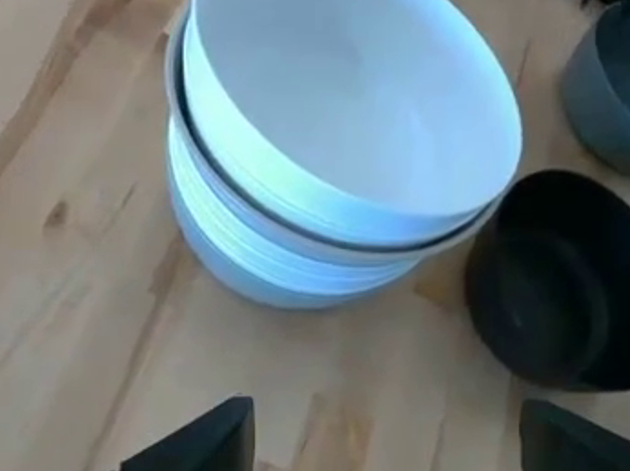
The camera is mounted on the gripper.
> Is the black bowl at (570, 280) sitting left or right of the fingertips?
right
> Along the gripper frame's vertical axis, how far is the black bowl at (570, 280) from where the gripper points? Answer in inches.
down 2.9 in
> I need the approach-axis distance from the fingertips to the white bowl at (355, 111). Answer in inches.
7.5 in
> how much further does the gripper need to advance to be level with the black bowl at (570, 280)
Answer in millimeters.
360 mm
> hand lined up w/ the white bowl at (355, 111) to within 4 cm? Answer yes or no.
no
